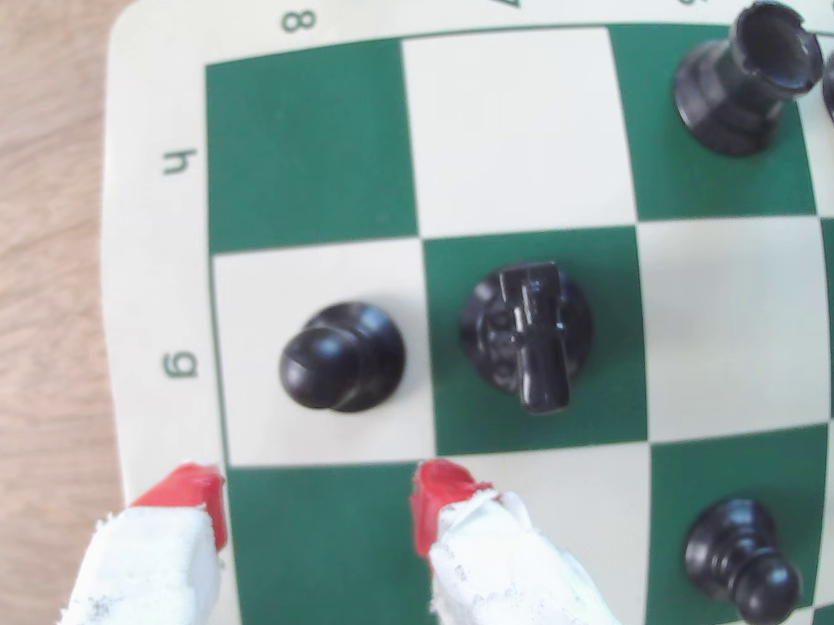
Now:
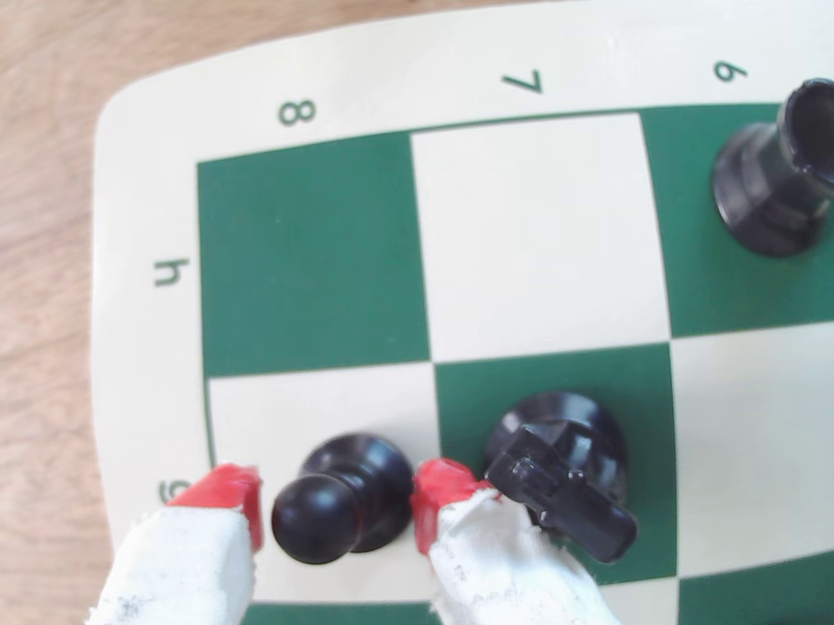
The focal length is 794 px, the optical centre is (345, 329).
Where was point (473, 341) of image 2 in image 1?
[458, 219]
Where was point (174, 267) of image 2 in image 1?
[182, 157]
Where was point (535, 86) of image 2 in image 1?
[514, 2]
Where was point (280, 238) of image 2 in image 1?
[281, 129]
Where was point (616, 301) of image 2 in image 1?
[586, 187]
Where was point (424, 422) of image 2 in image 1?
[412, 291]
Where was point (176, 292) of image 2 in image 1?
[184, 179]
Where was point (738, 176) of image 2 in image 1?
[696, 83]
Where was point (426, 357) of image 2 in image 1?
[415, 233]
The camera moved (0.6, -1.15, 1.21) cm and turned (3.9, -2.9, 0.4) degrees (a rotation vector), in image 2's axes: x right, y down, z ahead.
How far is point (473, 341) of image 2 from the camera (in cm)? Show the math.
Same point in image 1: (458, 219)
Lens distortion: small
With the camera's turn undone = (458, 219) rotated by (-3.9, 2.9, -0.4) degrees = (498, 272)
Disparity in y = 272 - 341 = -69 px
Pixels from centre = 272 - 329 = -57 px
Depth = (focal length * move down - pixels from centre * move ahead) / disparity = (794 * (-1.15) - (-57) * 1.21) / (-69) = (-913.1 - (-68.97)) / (-69) = -844.13 / (-69) = 12.2 cm
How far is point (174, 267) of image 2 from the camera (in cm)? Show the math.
Same point in image 1: (182, 157)
Lens distortion: too large to triangulate
Depth by eye ≈ 13.2 cm
